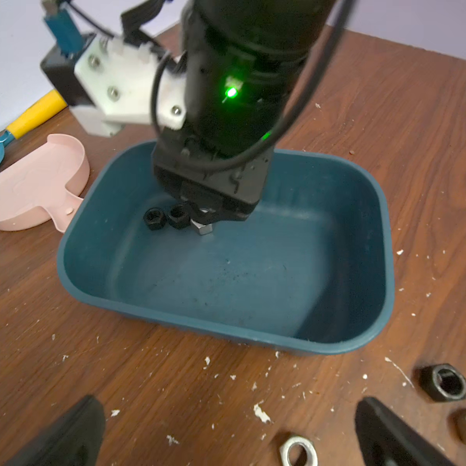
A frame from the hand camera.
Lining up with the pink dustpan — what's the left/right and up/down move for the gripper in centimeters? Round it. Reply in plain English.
About 24 centimeters left and 0 centimeters up.

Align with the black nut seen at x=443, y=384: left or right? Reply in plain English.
right

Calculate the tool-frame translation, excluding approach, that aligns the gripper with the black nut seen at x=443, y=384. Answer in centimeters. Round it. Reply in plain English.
Shift 17 centimeters right and 8 centimeters down.

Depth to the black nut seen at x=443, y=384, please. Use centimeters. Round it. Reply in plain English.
20 centimeters or so.

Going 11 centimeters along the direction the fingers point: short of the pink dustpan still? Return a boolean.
True

